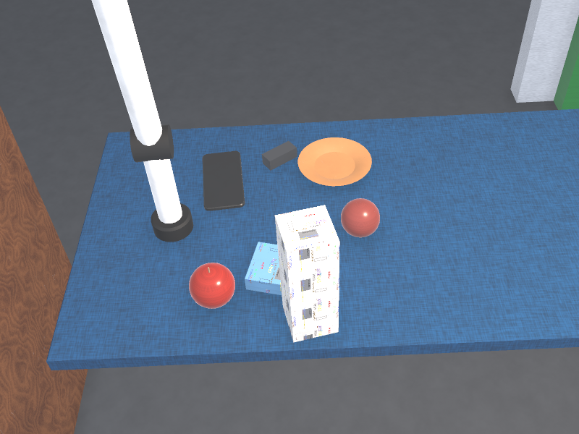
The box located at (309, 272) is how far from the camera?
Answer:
~87 cm
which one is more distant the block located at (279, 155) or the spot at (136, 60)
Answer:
the block located at (279, 155)
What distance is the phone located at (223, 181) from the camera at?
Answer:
~123 cm
